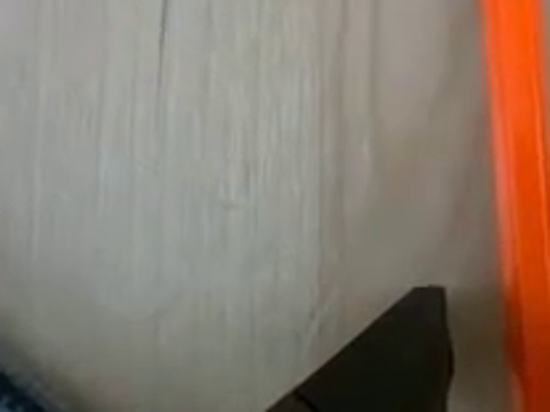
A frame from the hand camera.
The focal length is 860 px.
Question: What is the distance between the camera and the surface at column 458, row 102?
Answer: I'd estimate 9.6 cm.

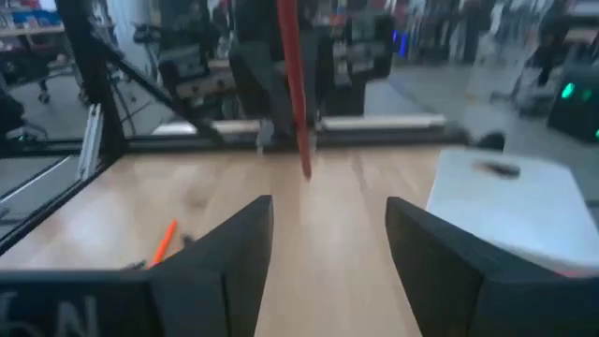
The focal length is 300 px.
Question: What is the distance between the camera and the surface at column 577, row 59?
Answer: I'd estimate 314.9 cm.

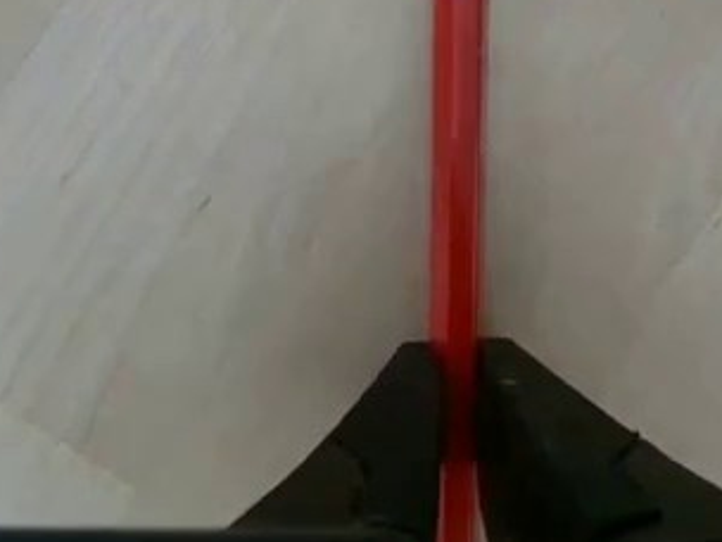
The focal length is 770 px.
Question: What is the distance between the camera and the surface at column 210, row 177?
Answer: I'd estimate 10.2 cm.

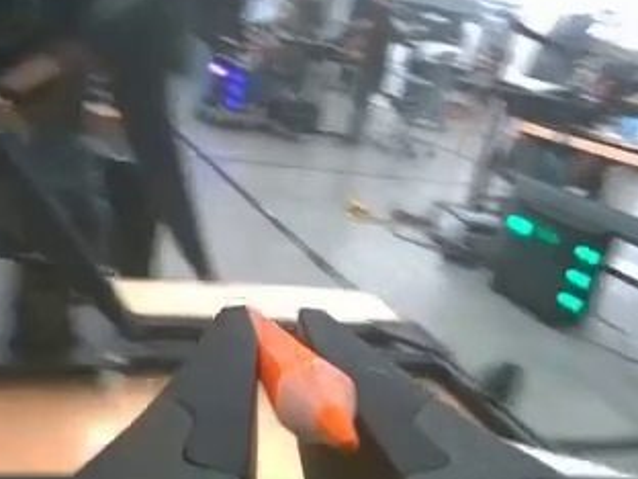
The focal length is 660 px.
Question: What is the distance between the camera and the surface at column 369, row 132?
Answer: I'd estimate 539.0 cm.

